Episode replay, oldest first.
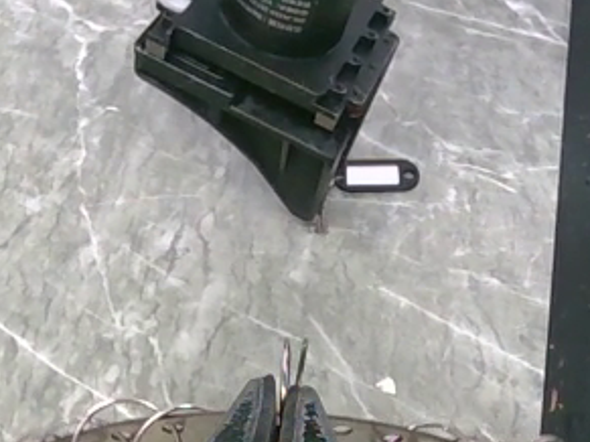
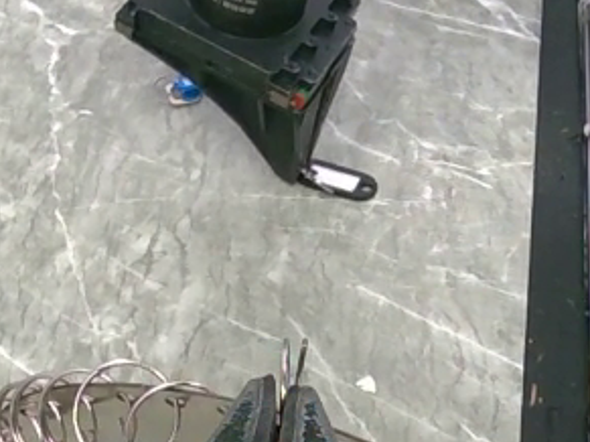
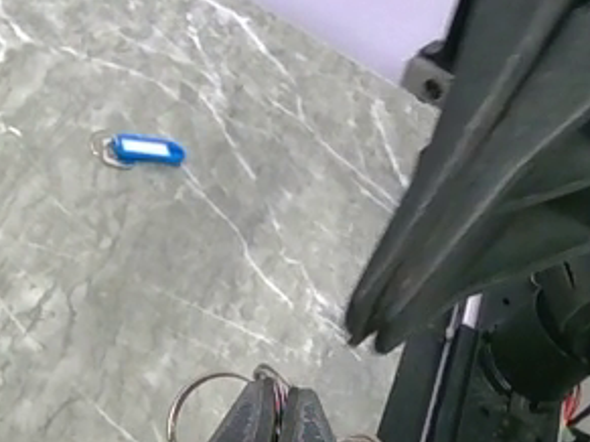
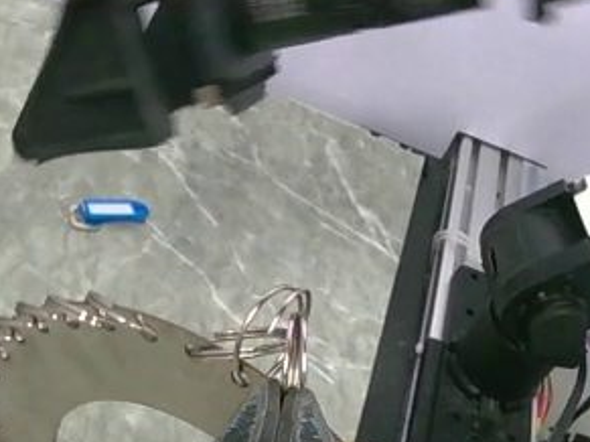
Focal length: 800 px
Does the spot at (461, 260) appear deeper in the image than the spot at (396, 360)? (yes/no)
yes
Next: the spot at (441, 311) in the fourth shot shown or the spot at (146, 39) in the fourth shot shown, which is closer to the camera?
spot at (146, 39) in the fourth shot shown
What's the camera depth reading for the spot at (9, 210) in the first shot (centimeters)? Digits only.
46.6
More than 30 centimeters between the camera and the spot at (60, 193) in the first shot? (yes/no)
yes
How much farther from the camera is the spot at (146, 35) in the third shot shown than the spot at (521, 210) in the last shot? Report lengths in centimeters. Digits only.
13.3
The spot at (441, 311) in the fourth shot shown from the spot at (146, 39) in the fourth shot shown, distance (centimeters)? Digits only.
34.0
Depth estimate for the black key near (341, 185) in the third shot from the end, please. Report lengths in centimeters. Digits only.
45.2
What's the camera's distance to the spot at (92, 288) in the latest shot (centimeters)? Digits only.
51.0
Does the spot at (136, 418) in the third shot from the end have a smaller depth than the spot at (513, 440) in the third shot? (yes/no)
yes
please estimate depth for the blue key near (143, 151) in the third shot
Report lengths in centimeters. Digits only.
52.0
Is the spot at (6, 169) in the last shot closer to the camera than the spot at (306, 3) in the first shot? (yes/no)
no
